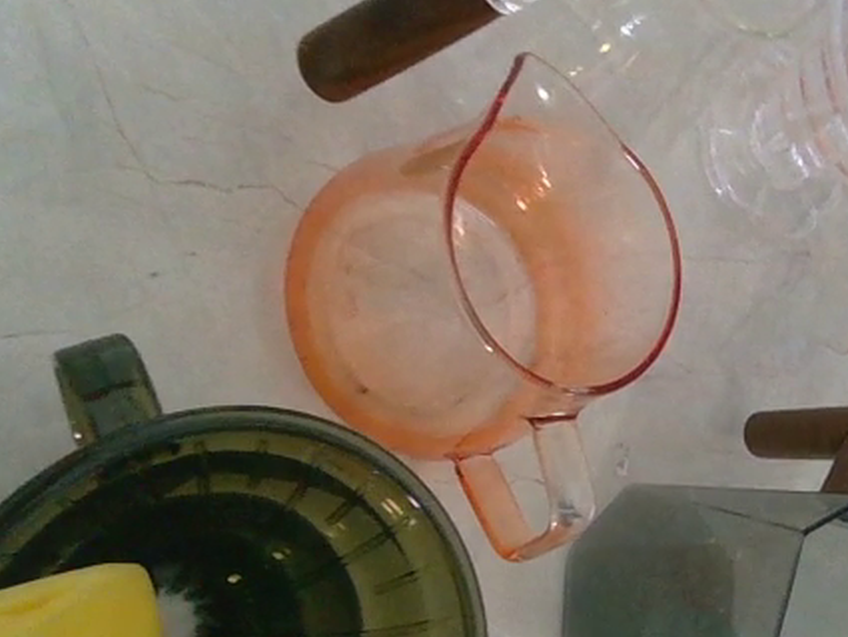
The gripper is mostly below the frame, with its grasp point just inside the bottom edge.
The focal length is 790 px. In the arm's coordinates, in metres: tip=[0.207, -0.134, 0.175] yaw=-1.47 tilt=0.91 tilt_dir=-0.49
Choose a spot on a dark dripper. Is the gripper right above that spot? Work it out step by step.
Dark dripper: at (216, 608)
Going straight down, the gripper lands at: (252, 563)
Error right in the picture ≈ -0.003 m
Error up in the picture ≈ -0.012 m
Picture right, in the arm's axes = (cos(yaw), sin(yaw)) = (cos(-1.47), sin(-1.47)) = (0.101, -0.995)
Picture up, in the arm's axes = (-sin(yaw), cos(yaw)) = (0.995, 0.101)
Move = error right × picture right + error up × picture up = -0.003 × (0.101, -0.995) + (-0.012) × (0.995, 0.101) = (-0.012, 0.002) m
New position = tip + move = (0.207, -0.134) + (-0.012, 0.002) = (0.195, -0.132) m
Length of the move = √((-0.012)² + 0.002²) = 0.012 m
Lined up (within 0.02 m)? 0.012 < 0.02, so yes
